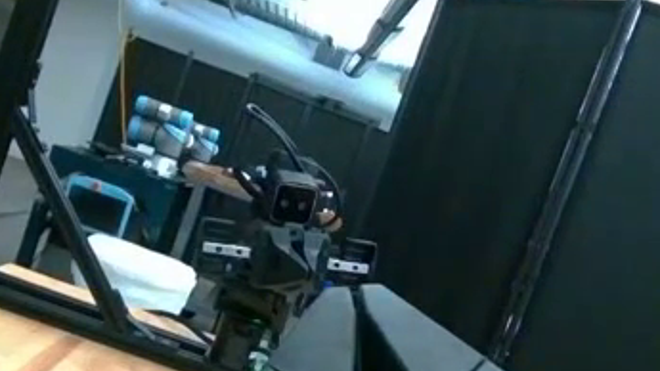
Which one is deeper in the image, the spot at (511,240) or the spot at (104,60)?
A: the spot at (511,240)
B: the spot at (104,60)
B
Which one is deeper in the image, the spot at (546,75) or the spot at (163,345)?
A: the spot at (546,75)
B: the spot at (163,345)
A
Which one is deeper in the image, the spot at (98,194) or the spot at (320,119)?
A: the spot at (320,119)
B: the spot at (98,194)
A
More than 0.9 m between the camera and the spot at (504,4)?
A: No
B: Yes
B
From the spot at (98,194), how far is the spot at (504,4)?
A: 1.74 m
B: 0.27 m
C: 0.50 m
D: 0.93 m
A
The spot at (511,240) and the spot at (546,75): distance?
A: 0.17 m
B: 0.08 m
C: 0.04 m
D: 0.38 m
D
